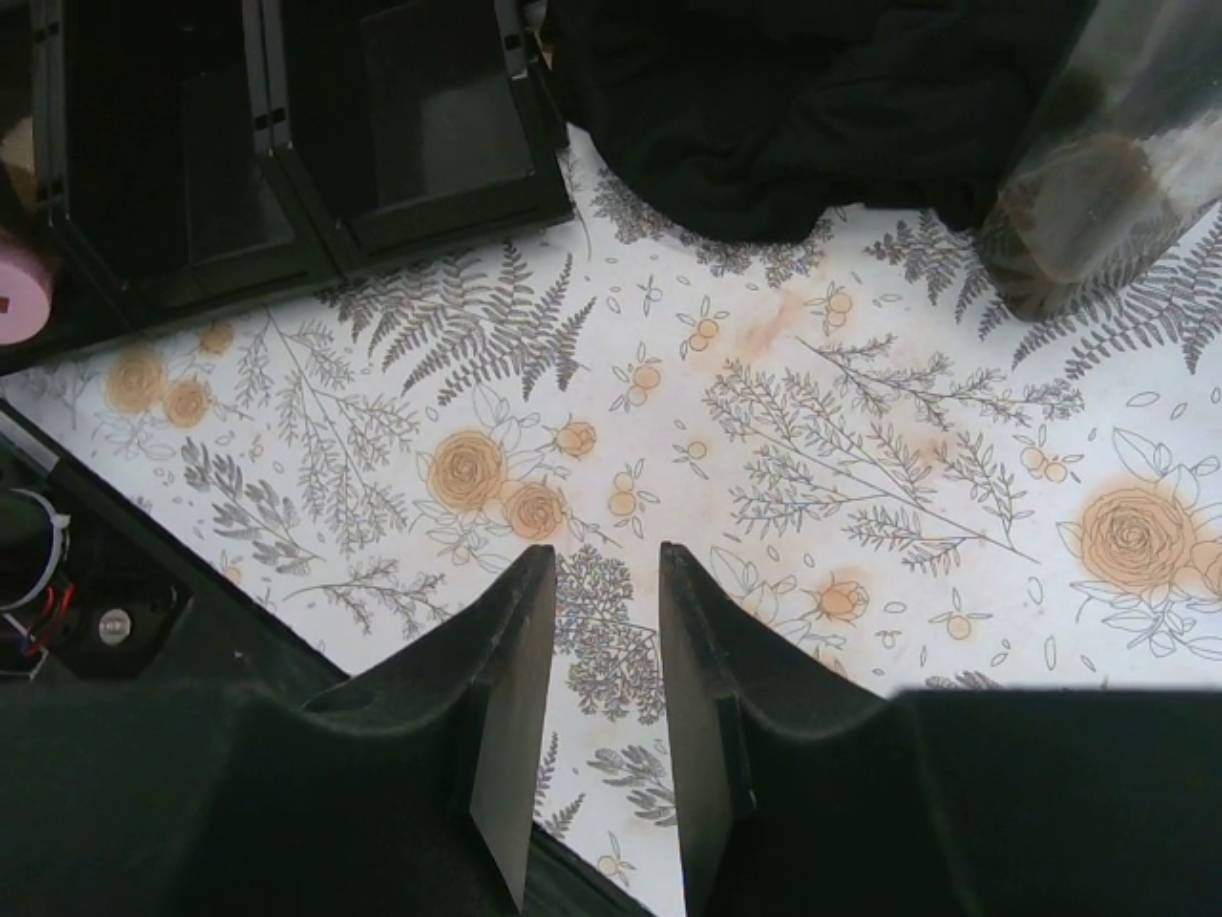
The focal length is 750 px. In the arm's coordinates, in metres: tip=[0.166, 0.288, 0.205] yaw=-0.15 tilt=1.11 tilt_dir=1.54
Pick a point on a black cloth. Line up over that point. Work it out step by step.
Black cloth: pixel (749, 115)
Going straight down, the gripper lands at: (714, 606)
Offset right in the image ≈ 0.027 m
Offset up in the image ≈ 0.218 m
Image right, in the arm's axes = (cos(yaw), sin(yaw)) = (cos(-0.15), sin(-0.15)) = (0.989, -0.149)
Image up, in the arm's axes = (-sin(yaw), cos(yaw)) = (0.149, 0.989)
Move = offset right * image right + offset up * image up = 0.027 * (0.989, -0.149) + 0.218 * (0.149, 0.989) = (0.059, 0.212) m
Target = tip + move = (0.166, 0.288) + (0.059, 0.212) = (0.225, 0.500) m
Distance to move = sqrt(0.059^2 + 0.212^2) = 0.220 m
Lined up before the move (within 0.02 m)? 0.220 >= 0.02, so no
